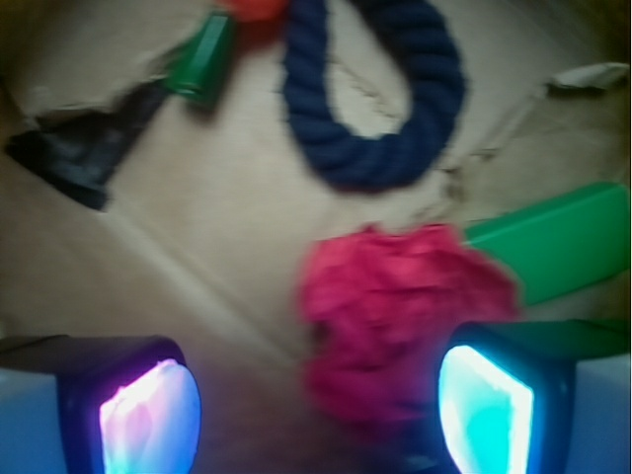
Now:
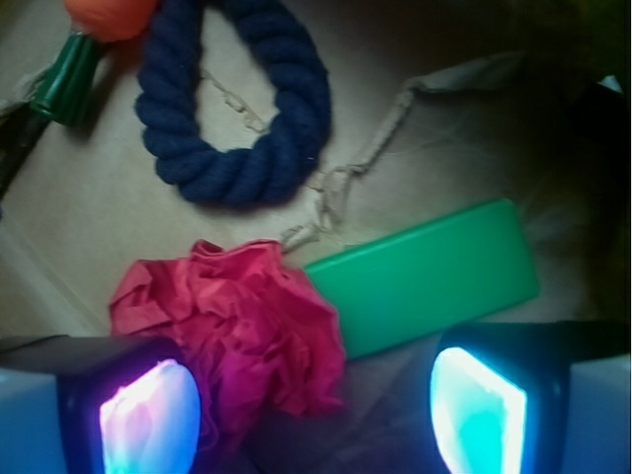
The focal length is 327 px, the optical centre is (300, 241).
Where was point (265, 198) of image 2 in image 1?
[407, 180]
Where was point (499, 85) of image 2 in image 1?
[610, 86]
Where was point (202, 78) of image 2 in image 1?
[330, 62]
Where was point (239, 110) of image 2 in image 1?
[369, 94]
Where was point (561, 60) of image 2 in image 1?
out of view
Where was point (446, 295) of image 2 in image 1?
[566, 265]
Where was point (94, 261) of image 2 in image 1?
[224, 240]
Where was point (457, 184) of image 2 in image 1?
[569, 168]
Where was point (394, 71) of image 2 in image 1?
[511, 63]
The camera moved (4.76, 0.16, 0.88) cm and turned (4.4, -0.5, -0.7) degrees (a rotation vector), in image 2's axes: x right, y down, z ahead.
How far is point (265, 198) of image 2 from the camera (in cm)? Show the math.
In image 1: (407, 180)
Lens distortion: small
Corrected for the turn = (407, 180) rotated by (-4.4, 0.5, 0.7) degrees = (410, 207)
Parallax in x = 410 - 265 = 145 px
Pixels from centre = 410 - 300 = 110 px
Depth = (focal length · move right - pixels from centre · move ahead) / parallax = (327 · 4.76 - 110 · 0.88) / 145 = (1556.52 - 96.8) / 145 = 1459.72 / 145 = 10.1 cm
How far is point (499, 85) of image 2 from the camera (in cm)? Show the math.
In image 1: (610, 86)
Lens distortion: too large to triangulate
Depth by eye ≈ 8.8 cm
